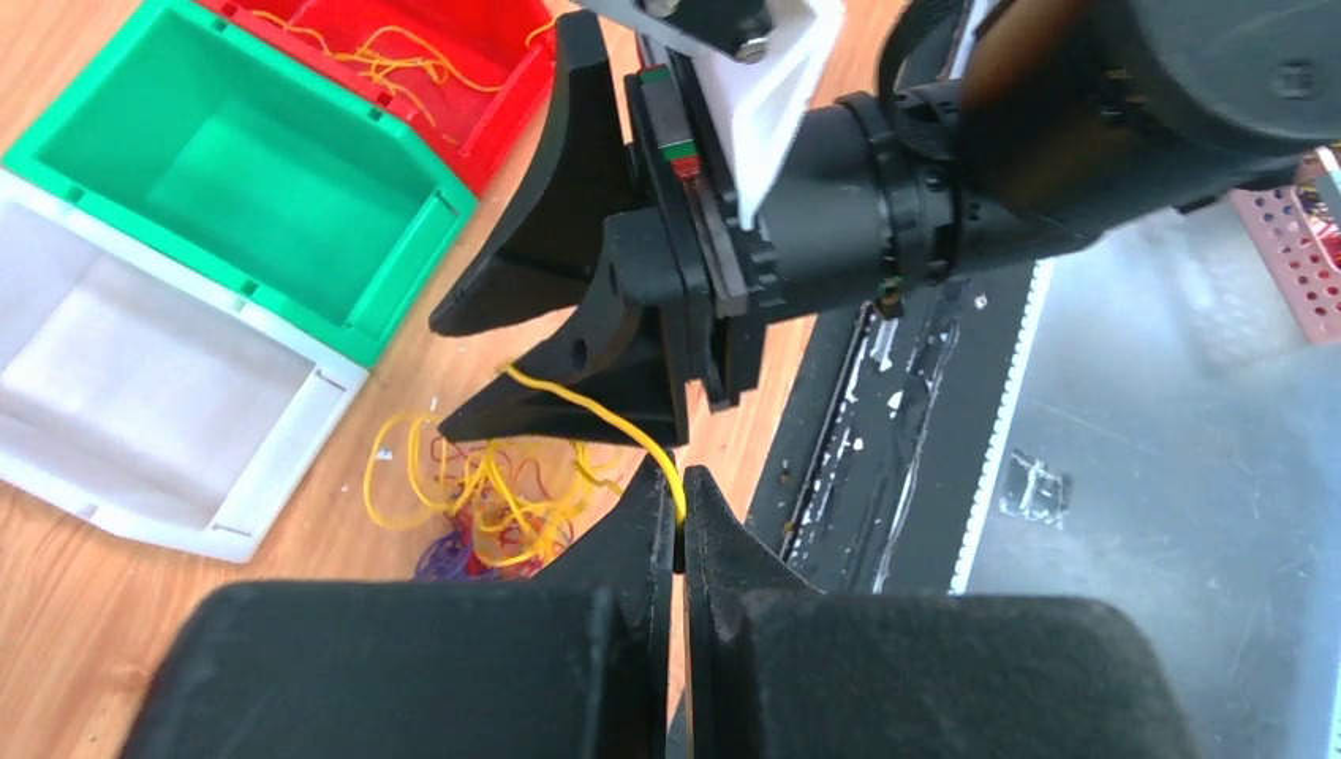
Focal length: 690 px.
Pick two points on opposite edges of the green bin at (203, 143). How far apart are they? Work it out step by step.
True size ≈ 12.0 cm
Opposite edges: (191, 267), (305, 68)
Size in pixels = √((305 - 191)² + (267 - 68)²) = 229 px
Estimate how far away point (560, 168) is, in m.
0.184
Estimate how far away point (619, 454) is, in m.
0.440
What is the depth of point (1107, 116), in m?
0.117
